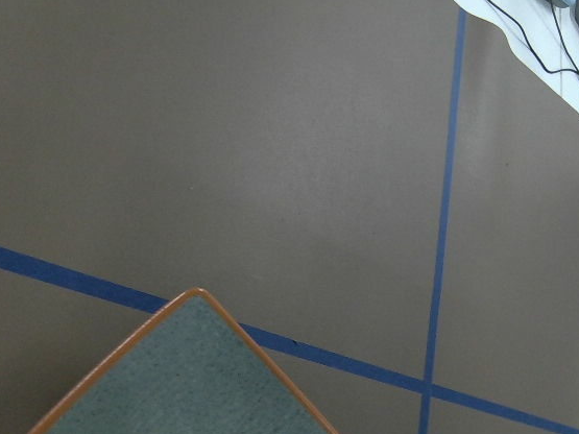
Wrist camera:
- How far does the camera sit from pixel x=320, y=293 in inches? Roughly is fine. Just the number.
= 14
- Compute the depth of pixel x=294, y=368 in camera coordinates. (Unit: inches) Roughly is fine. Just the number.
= 13
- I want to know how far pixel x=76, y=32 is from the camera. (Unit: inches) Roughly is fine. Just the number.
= 11
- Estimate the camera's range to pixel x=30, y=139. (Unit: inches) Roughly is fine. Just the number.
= 10
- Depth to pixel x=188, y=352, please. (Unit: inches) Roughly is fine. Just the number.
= 9
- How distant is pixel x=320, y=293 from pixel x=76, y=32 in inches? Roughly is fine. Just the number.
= 9
